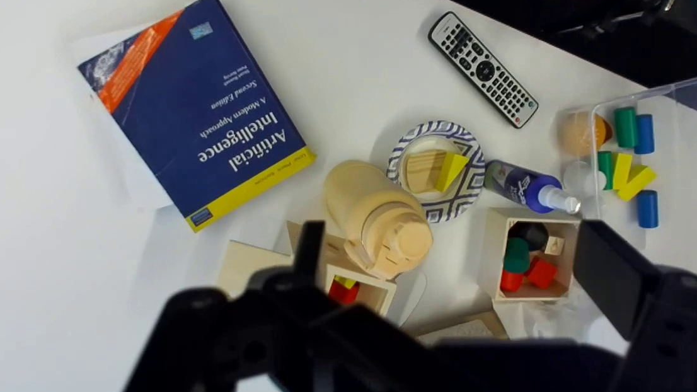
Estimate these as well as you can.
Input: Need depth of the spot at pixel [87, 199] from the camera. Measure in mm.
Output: 624 millimetres
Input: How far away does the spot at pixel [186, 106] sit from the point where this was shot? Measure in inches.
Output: 23 inches
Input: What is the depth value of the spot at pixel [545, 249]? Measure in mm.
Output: 747 millimetres
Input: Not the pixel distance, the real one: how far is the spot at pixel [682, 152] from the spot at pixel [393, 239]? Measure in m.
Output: 0.59 metres
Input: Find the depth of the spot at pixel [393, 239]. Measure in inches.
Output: 17 inches
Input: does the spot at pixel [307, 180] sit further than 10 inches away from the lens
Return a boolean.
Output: true
